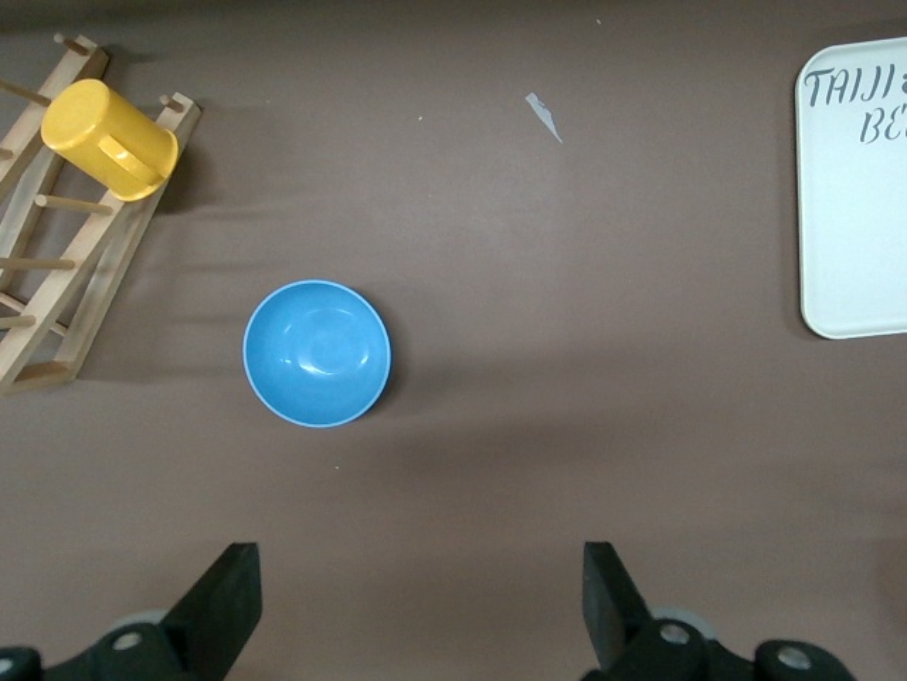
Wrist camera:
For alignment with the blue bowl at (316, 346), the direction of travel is left.
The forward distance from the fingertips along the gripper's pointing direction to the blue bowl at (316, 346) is 37 cm.
